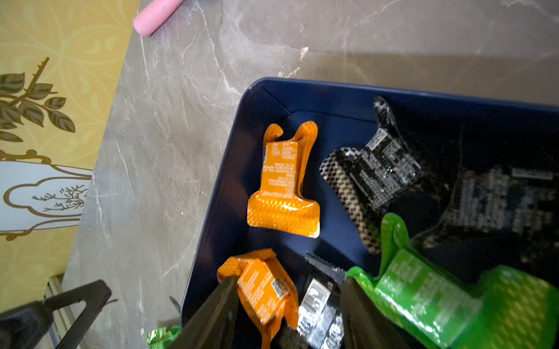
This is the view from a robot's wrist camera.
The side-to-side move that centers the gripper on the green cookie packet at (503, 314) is 10.5cm to the right.
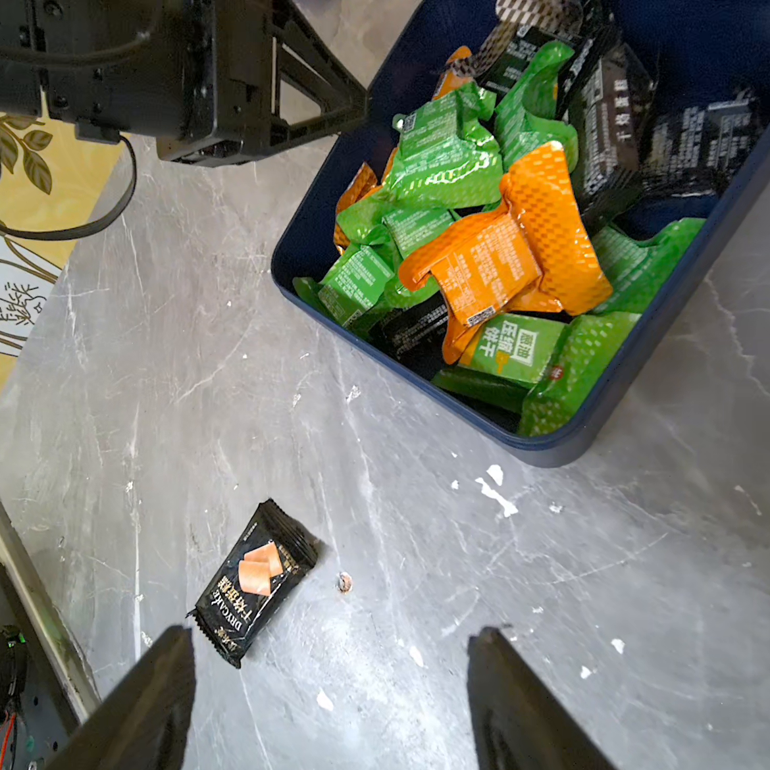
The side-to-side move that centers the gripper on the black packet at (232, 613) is 5.5cm to the left.
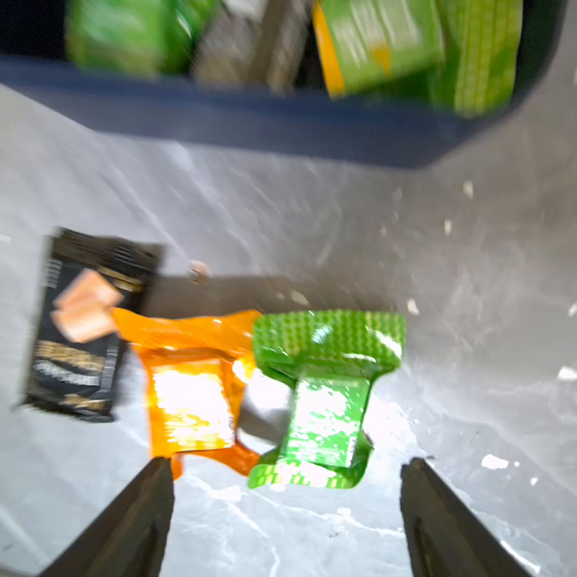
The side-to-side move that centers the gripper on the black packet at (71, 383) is 10.1cm to the left.
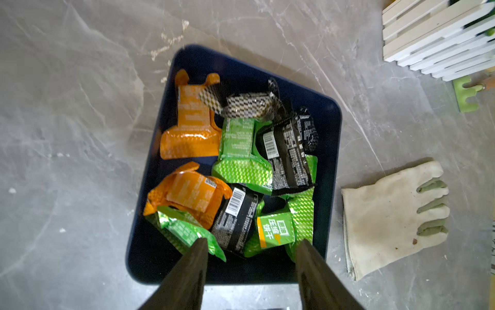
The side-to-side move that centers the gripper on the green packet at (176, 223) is 6.3cm to the left.
